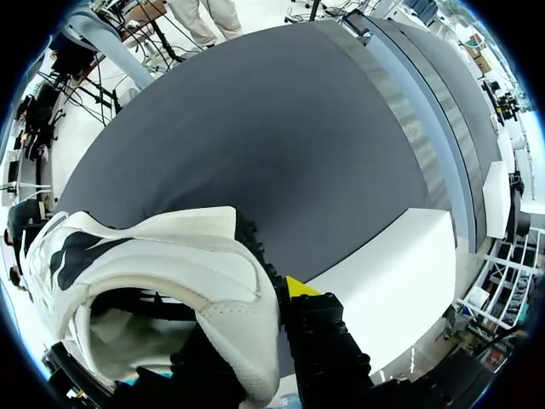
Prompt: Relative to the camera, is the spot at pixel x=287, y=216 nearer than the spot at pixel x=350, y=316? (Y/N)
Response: N

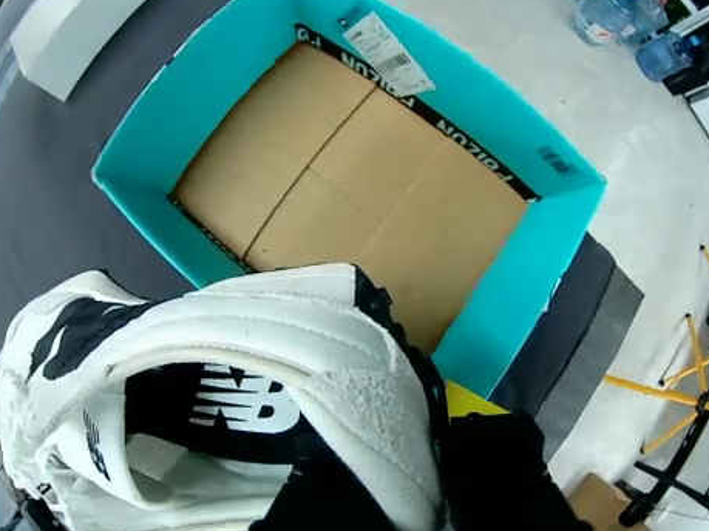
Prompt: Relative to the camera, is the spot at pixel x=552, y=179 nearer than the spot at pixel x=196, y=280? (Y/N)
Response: N

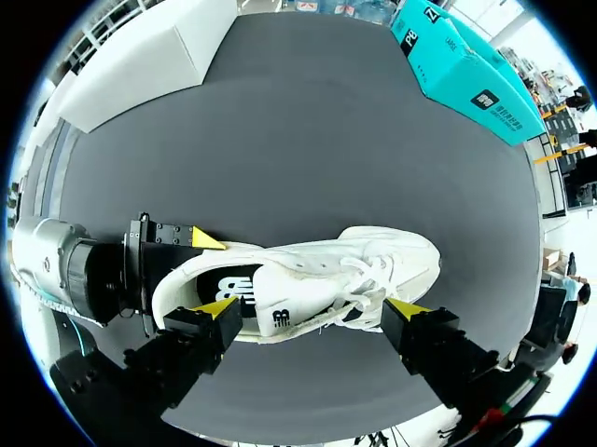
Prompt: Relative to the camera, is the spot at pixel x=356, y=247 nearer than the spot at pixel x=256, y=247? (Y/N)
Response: Y

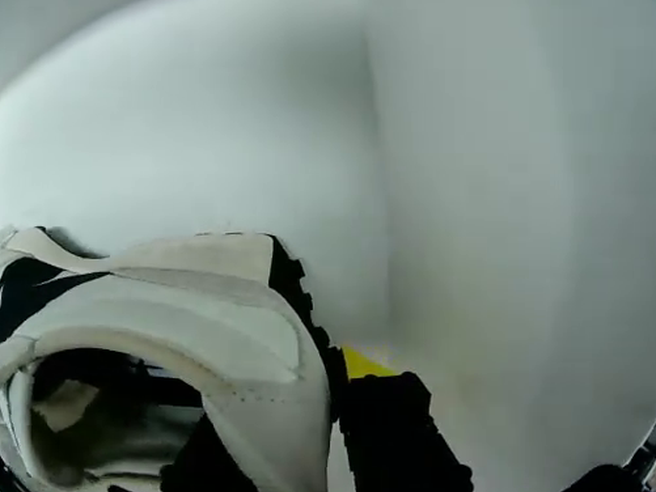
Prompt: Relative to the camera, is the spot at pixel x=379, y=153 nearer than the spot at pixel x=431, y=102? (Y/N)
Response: N

